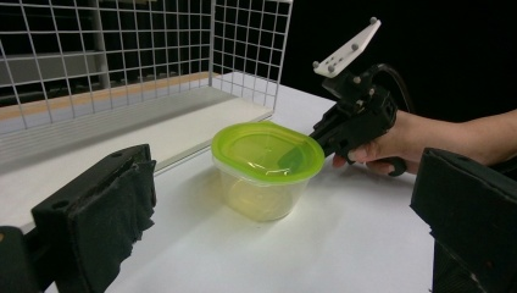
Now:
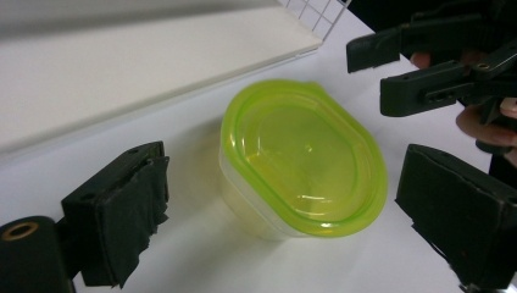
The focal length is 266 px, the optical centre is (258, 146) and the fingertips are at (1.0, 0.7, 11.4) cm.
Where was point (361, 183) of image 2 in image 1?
[306, 158]
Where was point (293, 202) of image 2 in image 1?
[262, 175]
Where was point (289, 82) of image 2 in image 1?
[248, 123]
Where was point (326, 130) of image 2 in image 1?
[276, 142]
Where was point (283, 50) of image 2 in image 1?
[244, 120]
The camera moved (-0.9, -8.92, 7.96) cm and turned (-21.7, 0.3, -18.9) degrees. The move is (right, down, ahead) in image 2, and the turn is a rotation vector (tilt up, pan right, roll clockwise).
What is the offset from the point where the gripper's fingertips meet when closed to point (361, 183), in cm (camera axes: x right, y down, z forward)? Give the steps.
Match in image 1: (306, 158)
Lens distortion: small
With the camera's turn undone = (306, 158) rotated by (21.7, -0.3, 18.9) degrees = (317, 72)
Disparity in y = 72 − 183 = -111 px
Pixels from centre = 72 − 146 = -74 px
Depth = (focal length × move down − pixels from centre × move ahead) / disparity = (266 × (-8.92) − (-74) × 7.96) / (-111) = (-2372.72 − (-589.04)) / (-111) = -1783.68 / (-111) = 16.1 cm
Right of the camera = (x − centre x) × depth / focal length = (361 − 258) × 16.1 / 266 = 6.2 cm
Down from the camera = (y − centre y) × depth / focal length = (183 − 146) × 16.1 / 266 = 2.2 cm
From the fingertips = (right, down, depth) − fingertips = (6.2, 2.2, 16.1) − (1.0, 0.7, 11.4) = (5.2, 1.5, 4.7) cm
Would the fingertips close on that exact spot? no
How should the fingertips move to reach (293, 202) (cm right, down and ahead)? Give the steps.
Match in image 1: (262, 175)
Lens distortion: small
With the camera's turn undone = (262, 175) rotated by (21.7, -0.3, 18.9) degrees = (268, 74)
Disparity in y = 74 − 202 = -128 px
Pixels from centre = 74 − 146 = -72 px
Depth = (focal length × move down − pixels from centre × move ahead) / disparity = (266 × (-8.92) − (-72) × 7.96) / (-128) = (-2372.72 − (-573.12)) / (-128) = -1799.6 / (-128) = 14.1 cm
Right of the camera = (x − centre x) × depth / focal length = (293 − 258) × 14.1 / 266 = 1.9 cm
Down from the camera = (y − centre y) × depth / focal length = (202 − 146) × 14.1 / 266 = 3.0 cm
From the fingertips = (right, down, depth) − fingertips = (1.9, 3.0, 14.1) − (1.0, 0.7, 11.4) = (0.9, 2.3, 2.7) cm
Would the fingertips close on that exact spot? no
